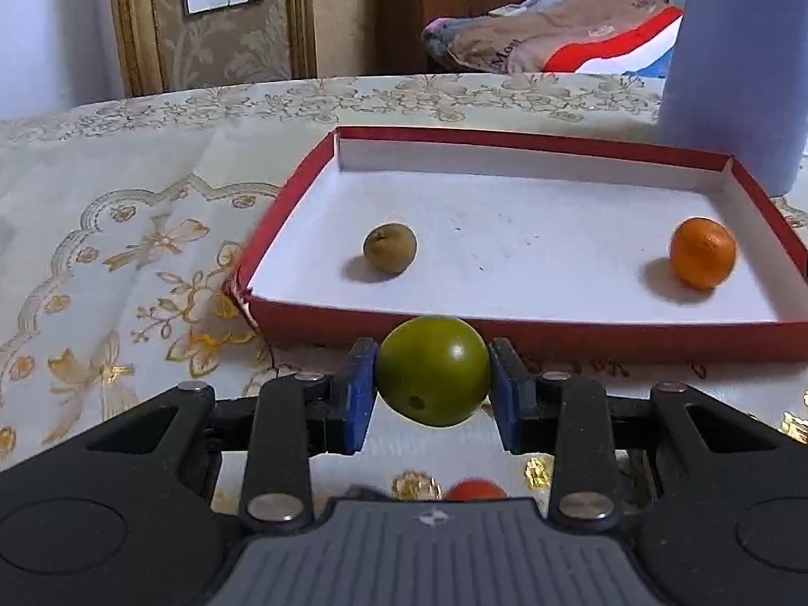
Q1. Not the pixel distance, the real one: how far is the small brownish fruit at (391, 246) from the green fruit at (430, 367)?
A1. Close to 161 mm.

Q2. Do you know how wide the small brownish fruit at (391, 246) is?
A2. Best guess: 29 mm.

Q3. What depth does the camera see the orange at (702, 249) at?
A3. Its depth is about 280 mm.

Q4. From the pale blue kettle at (746, 86), how far is the orange at (702, 249)?
A4. About 189 mm, straight-line.

